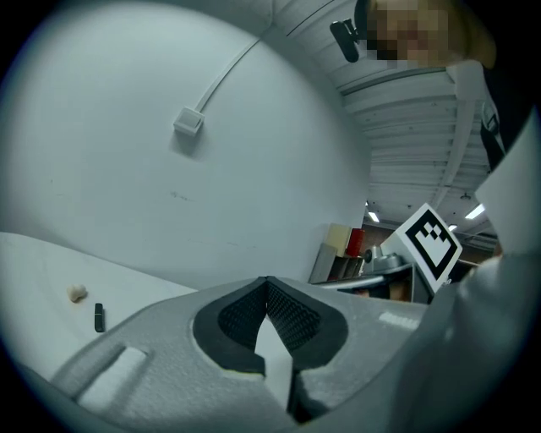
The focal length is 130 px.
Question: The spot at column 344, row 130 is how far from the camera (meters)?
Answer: 1.011

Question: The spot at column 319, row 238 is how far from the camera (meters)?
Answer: 0.939

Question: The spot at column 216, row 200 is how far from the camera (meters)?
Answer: 0.491

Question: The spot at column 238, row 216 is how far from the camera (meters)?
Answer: 0.553

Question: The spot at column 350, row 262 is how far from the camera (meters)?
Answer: 1.181

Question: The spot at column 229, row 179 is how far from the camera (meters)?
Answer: 0.507

